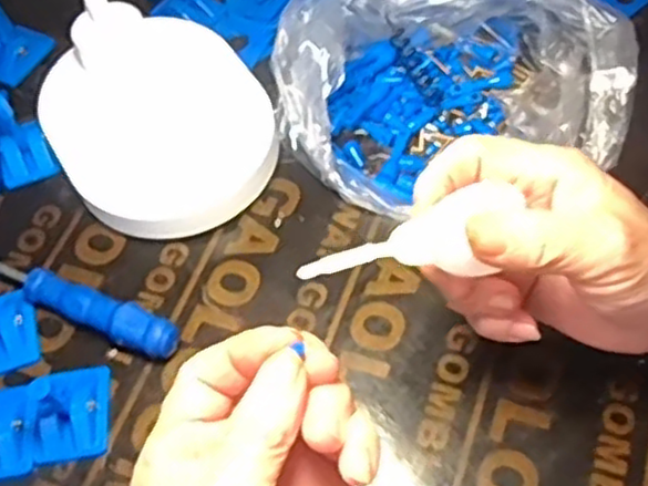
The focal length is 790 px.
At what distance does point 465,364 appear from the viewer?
0.392 meters

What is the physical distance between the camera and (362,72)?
0.478m

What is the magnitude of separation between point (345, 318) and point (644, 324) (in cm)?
15.3

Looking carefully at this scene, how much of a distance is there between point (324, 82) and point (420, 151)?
0.090 m

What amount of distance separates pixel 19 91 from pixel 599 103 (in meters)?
0.360

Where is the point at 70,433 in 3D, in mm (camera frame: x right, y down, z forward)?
(-119, 90, 387)

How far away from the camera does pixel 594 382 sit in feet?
1.256

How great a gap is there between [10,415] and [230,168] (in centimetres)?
17.0

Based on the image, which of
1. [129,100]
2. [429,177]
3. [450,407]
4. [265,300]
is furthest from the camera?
[129,100]

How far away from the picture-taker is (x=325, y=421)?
0.277 meters

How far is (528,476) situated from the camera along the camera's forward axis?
1.187 feet

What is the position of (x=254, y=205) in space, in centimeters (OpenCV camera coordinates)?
(-3.9, -2.2, 45.5)

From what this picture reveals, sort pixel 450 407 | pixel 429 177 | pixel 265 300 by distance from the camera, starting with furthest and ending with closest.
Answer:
1. pixel 265 300
2. pixel 450 407
3. pixel 429 177

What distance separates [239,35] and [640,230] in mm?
316

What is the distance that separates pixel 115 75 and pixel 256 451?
0.284m

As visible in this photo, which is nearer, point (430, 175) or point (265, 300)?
point (430, 175)

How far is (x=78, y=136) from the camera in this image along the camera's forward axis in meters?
0.459

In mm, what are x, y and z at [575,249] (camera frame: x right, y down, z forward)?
(94, 2, 287)

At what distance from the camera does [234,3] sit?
540mm

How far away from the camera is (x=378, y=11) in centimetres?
48.6

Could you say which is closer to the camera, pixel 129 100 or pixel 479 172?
pixel 479 172

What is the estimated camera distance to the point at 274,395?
271 mm
